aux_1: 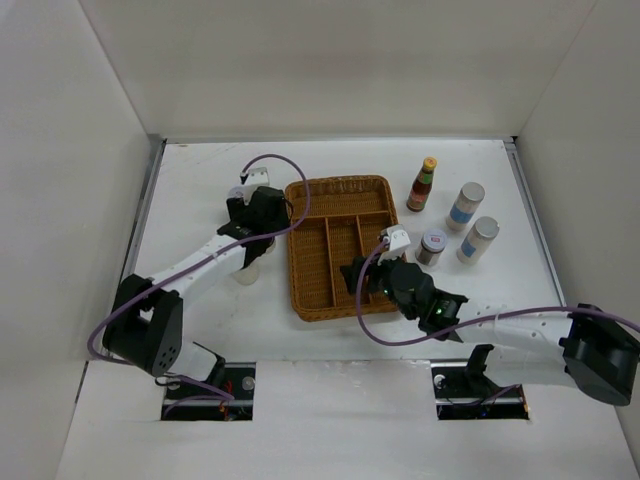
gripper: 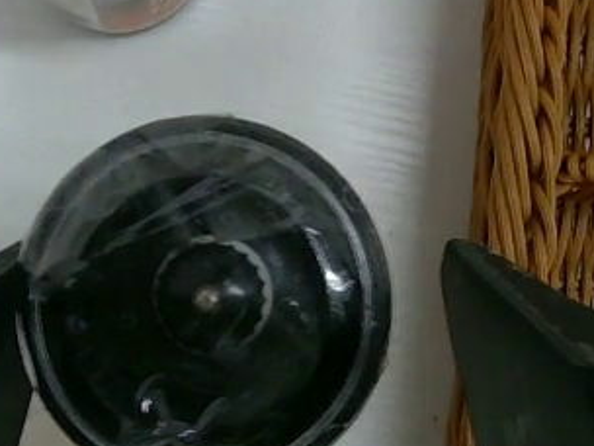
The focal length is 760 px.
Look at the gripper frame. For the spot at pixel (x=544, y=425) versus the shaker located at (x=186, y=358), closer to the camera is the spot at pixel (x=544, y=425).
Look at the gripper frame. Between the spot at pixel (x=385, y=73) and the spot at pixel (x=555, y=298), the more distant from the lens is the spot at pixel (x=385, y=73).
